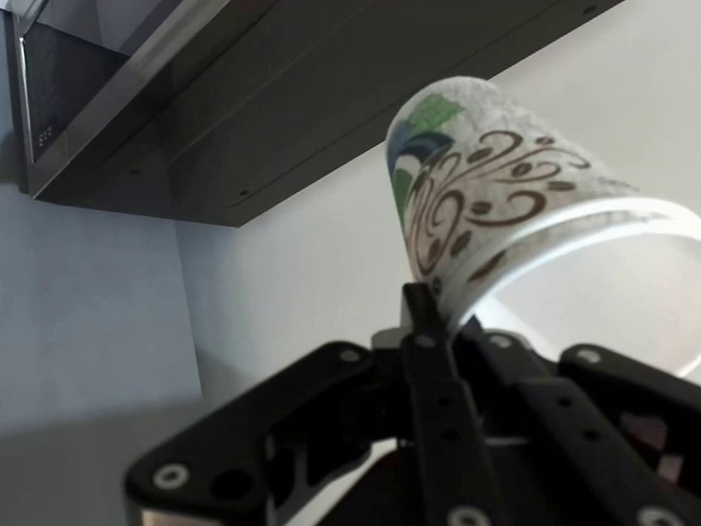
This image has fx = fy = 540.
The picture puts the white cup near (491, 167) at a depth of 15.9 cm.
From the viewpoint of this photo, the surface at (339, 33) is 45.4 cm away.
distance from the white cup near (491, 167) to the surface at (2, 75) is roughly 73.1 cm
